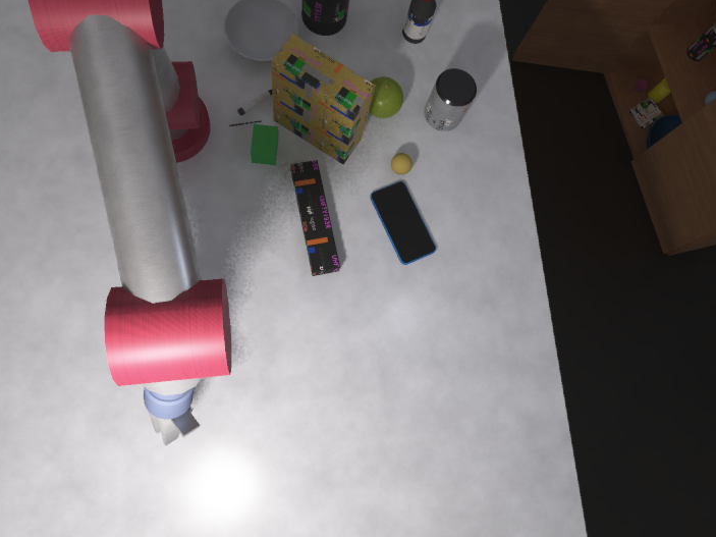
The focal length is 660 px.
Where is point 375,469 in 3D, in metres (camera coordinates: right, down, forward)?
(0.029, 0.332, 1.090)

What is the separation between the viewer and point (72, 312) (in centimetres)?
109.5

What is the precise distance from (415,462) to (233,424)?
0.307m

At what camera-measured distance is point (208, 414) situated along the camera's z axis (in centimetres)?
108.1

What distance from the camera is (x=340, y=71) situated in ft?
3.327

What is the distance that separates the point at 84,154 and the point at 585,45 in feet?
5.131

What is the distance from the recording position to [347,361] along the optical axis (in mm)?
1125

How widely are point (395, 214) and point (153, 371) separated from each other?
0.610 meters

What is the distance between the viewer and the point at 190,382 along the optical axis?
74.7 centimetres

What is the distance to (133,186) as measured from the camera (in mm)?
677

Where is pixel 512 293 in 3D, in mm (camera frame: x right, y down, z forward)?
(281, 46, 1183)

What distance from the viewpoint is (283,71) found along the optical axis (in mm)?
1015

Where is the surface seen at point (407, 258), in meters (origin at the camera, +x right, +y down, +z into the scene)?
(0.089, -0.018, 1.168)

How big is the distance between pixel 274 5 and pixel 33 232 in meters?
0.599

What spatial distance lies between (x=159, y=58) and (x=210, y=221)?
353 millimetres

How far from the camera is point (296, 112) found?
44.05 inches

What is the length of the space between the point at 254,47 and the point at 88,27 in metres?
0.590

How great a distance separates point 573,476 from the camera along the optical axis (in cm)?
112.2
